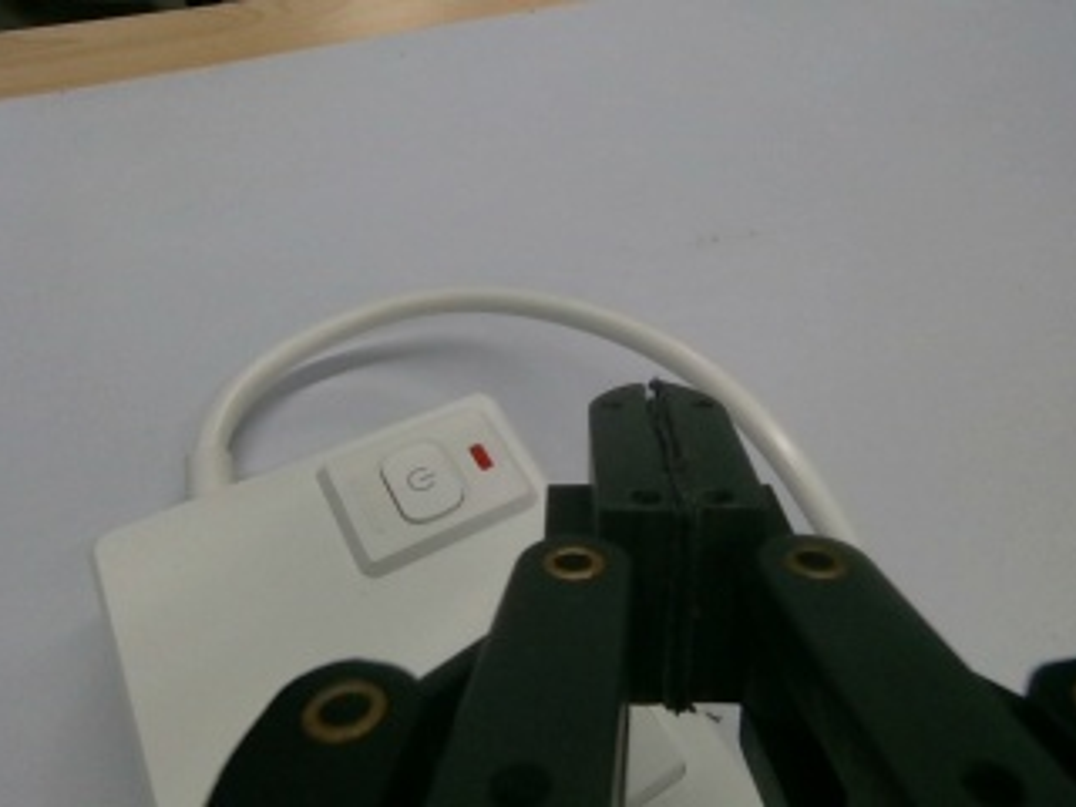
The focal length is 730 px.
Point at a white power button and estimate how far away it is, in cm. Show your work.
Position in the image: (418, 475)
Opposite edges: (393, 498), (452, 465)
Span in pixels = √((452 − 393)² + (498 − 465)²) = 68 px
Real span ≈ 1.4 cm
Depth = focal length × real span ÷ span in pixels = 730 × 1.4 ÷ 68 = 15.0 cm
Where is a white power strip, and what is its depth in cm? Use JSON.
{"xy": [341, 559], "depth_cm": 14.1}
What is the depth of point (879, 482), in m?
0.20
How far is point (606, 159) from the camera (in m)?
0.28
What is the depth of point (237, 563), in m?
0.14
